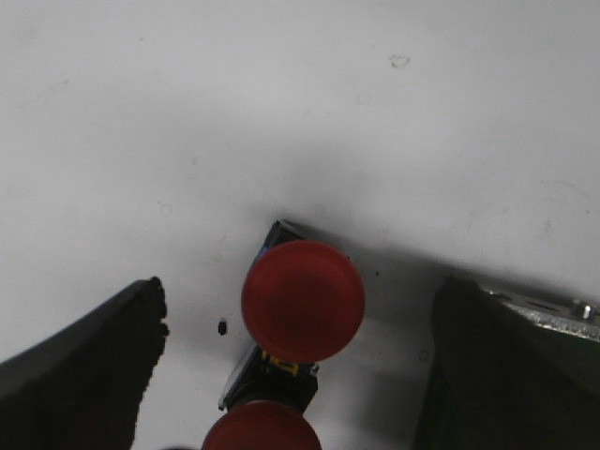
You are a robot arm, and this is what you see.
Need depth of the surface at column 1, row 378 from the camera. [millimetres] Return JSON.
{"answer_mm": 68}

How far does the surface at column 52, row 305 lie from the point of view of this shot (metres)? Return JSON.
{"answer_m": 0.21}

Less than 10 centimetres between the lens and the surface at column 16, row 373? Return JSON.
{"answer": true}

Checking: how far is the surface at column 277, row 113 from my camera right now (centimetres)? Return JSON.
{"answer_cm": 21}

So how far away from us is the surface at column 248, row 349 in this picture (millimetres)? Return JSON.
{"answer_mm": 211}

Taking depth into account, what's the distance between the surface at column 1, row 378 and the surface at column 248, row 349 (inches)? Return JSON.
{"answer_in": 6}

